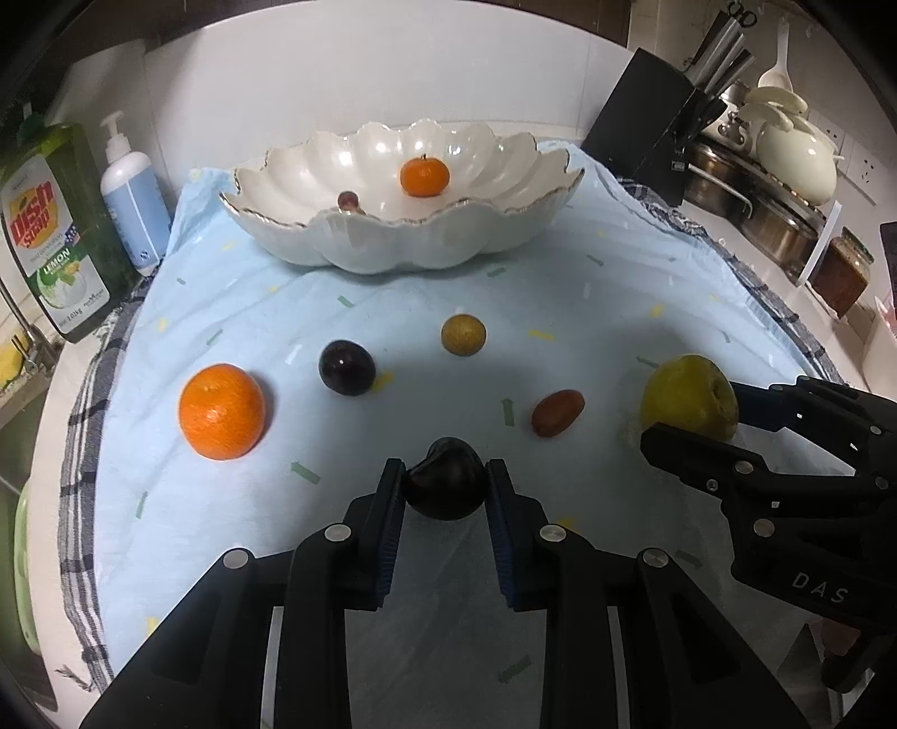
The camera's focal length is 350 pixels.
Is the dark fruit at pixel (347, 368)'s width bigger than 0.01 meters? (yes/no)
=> Yes
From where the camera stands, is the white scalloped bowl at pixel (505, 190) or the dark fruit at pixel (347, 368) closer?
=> The dark fruit
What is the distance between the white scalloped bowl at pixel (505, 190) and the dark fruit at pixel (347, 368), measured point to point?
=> About 0.24 meters
